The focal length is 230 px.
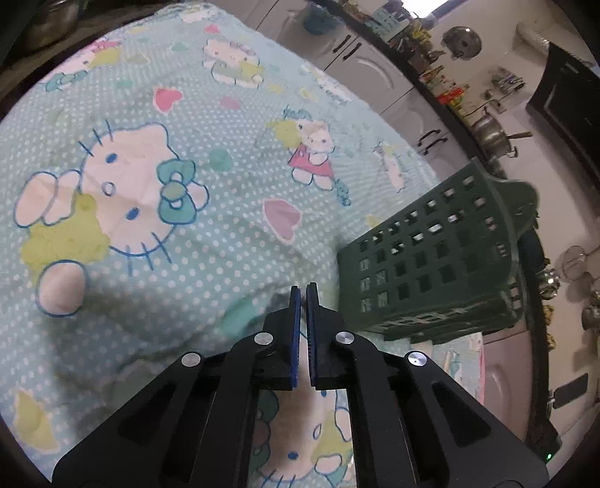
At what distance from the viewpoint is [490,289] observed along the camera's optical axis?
74 mm

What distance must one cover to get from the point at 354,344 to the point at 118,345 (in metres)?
0.10

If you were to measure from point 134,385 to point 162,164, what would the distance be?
11.9 cm

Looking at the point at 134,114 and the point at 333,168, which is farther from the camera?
the point at 333,168

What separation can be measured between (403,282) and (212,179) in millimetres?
129

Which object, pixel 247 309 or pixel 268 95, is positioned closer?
pixel 247 309

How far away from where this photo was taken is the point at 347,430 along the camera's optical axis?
0.11m

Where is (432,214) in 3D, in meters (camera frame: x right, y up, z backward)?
(0.077, 0.015, -0.118)

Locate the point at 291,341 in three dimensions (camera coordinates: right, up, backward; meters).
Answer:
(-0.003, -0.037, -0.079)

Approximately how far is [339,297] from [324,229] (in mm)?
52

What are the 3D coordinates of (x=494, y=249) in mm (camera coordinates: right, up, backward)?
(89, -5, -78)

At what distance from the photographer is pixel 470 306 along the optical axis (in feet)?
0.31

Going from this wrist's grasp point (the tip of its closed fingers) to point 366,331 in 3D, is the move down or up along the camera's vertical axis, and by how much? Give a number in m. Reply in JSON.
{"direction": "down", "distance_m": 0.035}

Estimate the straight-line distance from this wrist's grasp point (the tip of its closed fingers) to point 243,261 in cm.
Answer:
3.8

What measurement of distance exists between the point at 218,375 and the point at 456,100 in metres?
1.71

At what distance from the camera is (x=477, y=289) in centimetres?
8.0

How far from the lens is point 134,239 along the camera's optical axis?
0.09m

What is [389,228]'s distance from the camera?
0.15 meters

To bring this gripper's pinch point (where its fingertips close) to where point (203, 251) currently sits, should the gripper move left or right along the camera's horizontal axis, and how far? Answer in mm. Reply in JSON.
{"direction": "left", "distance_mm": 50}

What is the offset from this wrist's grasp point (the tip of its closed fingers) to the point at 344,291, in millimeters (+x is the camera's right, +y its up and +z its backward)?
(32, -2, -27)

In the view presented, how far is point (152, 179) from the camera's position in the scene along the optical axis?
0.11 m

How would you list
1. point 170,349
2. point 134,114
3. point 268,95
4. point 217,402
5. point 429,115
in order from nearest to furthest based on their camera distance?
1. point 217,402
2. point 170,349
3. point 134,114
4. point 268,95
5. point 429,115

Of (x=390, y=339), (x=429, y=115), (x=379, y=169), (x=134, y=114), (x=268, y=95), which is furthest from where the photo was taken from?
(x=429, y=115)

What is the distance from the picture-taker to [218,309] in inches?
4.15

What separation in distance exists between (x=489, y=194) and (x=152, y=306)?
0.561 feet

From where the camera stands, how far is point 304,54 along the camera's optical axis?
862 mm

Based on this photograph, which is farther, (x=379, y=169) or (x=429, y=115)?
(x=429, y=115)
